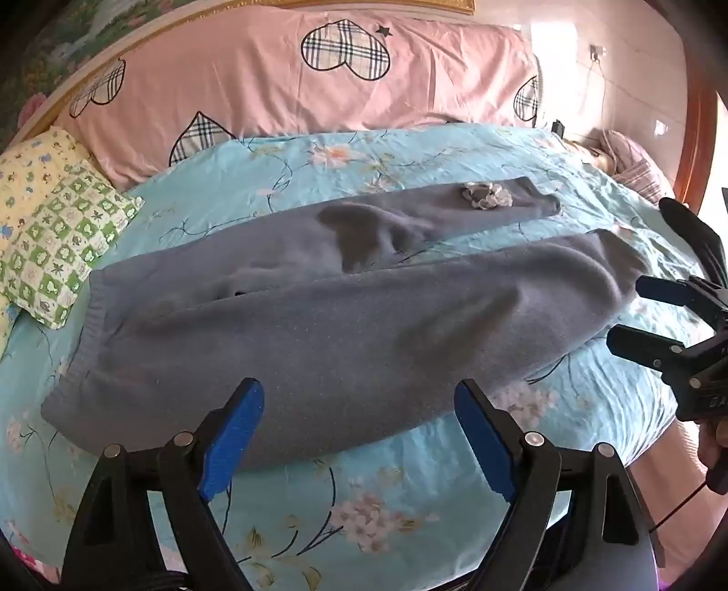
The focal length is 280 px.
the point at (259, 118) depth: 21 in
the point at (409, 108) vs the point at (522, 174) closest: the point at (522, 174)
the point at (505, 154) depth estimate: 18 in
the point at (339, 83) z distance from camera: 18 in
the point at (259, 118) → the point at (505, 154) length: 21 in
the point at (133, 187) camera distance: 18 in
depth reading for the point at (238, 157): 19 in
